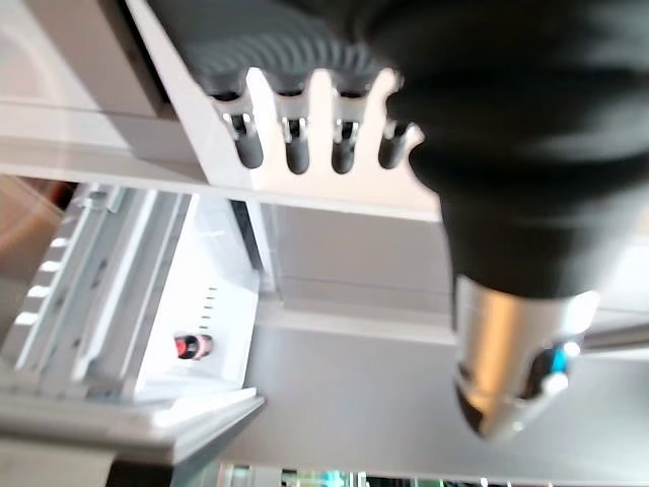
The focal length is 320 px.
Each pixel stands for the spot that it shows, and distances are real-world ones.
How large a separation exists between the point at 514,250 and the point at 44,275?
1.400 ft

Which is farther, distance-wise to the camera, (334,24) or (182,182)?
(182,182)

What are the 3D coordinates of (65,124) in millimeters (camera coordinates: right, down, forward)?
(-203, -105, 242)

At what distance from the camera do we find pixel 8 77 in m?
0.211

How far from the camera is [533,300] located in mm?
70

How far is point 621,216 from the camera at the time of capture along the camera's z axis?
5.6cm

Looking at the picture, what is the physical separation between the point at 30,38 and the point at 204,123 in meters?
0.113

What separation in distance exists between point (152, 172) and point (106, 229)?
14.9cm

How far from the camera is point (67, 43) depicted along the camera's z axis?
0.601 feet

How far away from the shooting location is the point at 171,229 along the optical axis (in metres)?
0.344

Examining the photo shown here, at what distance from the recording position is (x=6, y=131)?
255 mm

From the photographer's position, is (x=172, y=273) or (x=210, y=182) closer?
(x=210, y=182)

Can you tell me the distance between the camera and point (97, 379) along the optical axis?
282 millimetres

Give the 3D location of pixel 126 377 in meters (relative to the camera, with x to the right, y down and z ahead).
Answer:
(-0.181, 0.103, 0.281)

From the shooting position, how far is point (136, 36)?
186 millimetres

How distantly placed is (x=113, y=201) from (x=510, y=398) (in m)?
0.412

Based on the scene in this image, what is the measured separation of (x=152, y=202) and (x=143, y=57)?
0.198m

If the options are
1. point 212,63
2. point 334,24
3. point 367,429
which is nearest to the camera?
point 334,24

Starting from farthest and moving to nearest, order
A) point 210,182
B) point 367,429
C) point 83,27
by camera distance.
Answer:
point 367,429 > point 210,182 > point 83,27

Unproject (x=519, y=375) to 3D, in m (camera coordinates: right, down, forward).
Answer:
(0.053, 0.032, 0.090)

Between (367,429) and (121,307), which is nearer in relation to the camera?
(121,307)

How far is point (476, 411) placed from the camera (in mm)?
112
